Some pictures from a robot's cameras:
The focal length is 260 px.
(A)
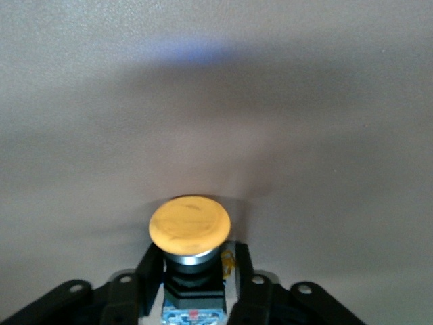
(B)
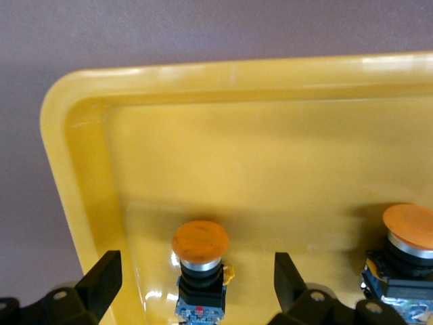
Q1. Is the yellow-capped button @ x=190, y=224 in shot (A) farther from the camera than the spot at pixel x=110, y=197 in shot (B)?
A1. No

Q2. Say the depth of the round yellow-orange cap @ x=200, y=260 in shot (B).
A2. ~16.8 centimeters

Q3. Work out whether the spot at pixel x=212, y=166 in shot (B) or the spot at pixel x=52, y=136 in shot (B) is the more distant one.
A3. The spot at pixel x=212, y=166 in shot (B)

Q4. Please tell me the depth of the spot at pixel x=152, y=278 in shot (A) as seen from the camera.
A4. ~13.0 centimeters

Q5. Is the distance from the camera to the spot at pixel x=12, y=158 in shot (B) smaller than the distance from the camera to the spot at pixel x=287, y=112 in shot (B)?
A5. No

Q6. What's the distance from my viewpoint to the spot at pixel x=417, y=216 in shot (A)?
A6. ~15.0 centimeters

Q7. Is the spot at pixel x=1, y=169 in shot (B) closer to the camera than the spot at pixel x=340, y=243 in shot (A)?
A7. No

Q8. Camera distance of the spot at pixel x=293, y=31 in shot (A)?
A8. ~10.9 centimeters

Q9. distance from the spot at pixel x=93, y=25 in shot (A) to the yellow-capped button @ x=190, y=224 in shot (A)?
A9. ~9.4 centimeters

